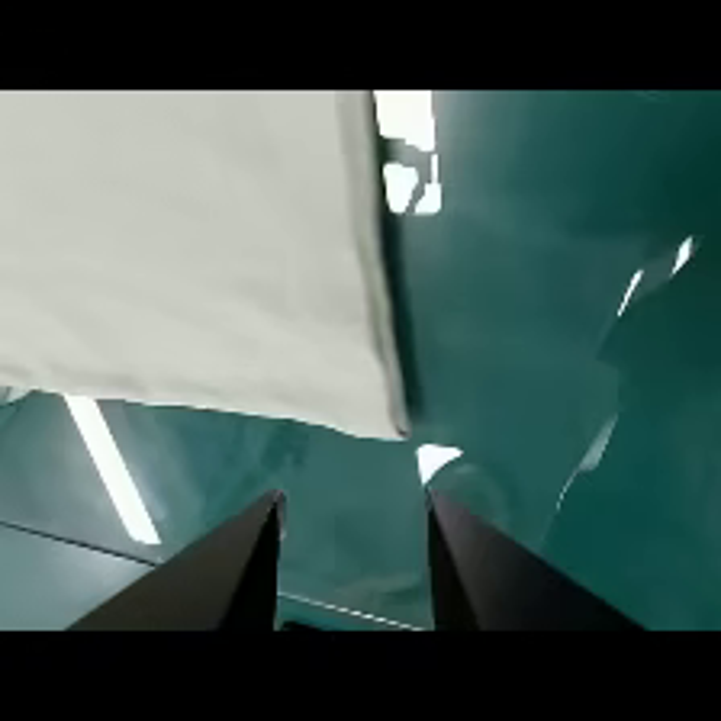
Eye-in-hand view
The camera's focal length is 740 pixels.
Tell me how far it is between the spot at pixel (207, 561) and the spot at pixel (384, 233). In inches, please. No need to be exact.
5 in

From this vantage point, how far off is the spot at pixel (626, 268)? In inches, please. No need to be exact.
8 in

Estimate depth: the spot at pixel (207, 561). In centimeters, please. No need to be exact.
13 cm

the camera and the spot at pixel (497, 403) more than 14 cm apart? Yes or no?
Yes

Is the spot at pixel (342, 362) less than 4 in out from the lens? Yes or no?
No

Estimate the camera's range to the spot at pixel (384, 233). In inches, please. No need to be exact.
9 in

